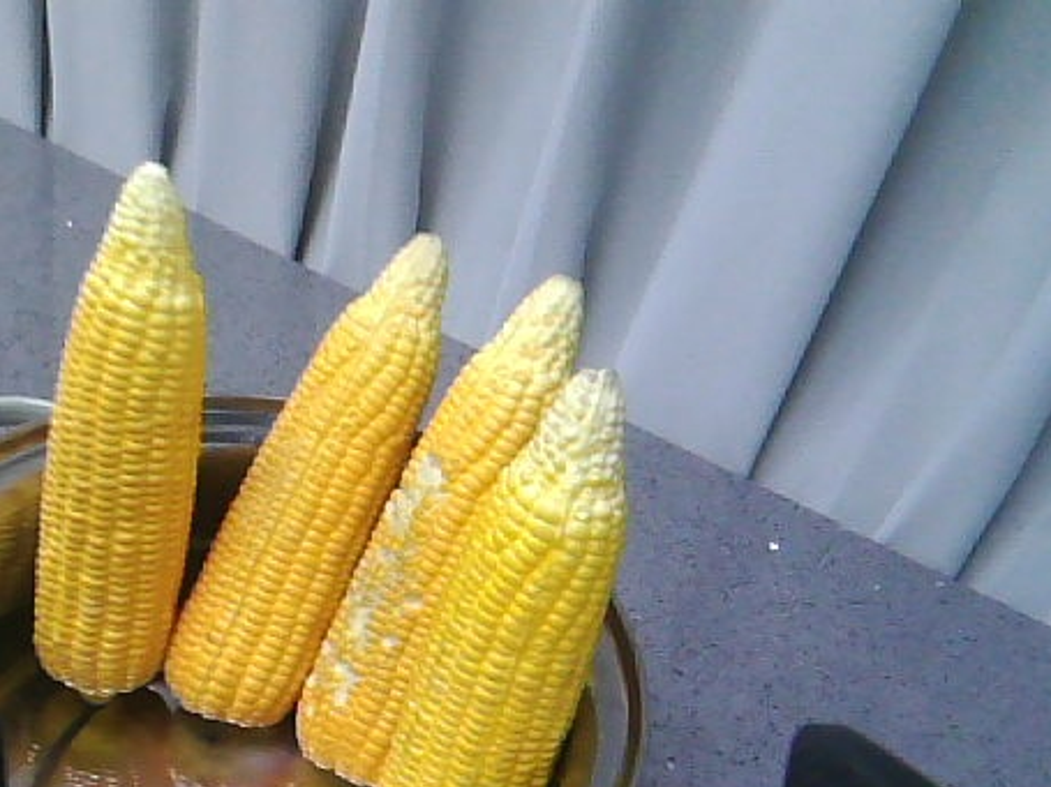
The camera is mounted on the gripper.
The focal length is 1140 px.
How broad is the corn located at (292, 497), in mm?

around 46 mm

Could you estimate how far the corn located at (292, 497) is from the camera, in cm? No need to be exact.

around 39 cm

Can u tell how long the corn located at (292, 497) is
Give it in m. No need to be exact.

around 0.18 m

